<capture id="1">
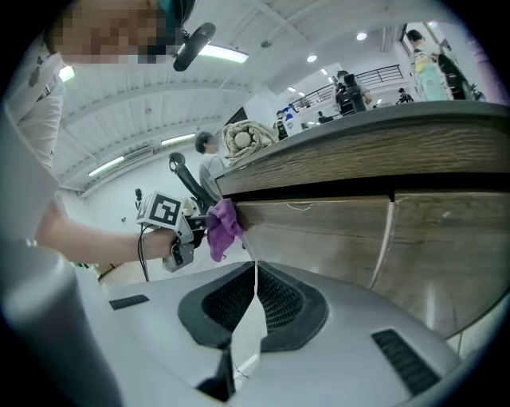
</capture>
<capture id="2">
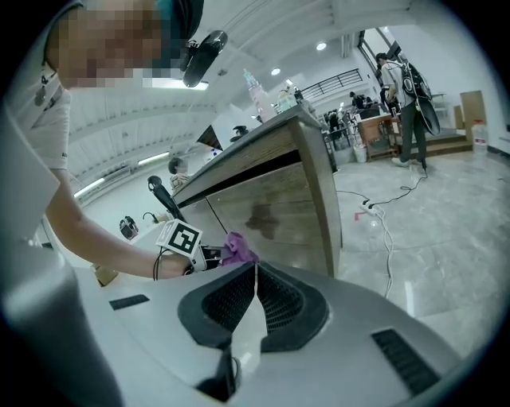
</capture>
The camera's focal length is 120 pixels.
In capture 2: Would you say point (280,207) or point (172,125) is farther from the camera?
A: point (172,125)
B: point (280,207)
A
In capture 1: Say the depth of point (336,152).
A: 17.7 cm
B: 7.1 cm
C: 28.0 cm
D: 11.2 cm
D
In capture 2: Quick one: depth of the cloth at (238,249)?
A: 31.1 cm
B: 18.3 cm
A
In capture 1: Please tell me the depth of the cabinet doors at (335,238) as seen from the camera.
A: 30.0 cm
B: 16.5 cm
B
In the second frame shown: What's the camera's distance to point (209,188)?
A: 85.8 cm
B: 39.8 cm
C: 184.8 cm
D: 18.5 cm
B
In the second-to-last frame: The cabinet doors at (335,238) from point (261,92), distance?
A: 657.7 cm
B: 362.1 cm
B
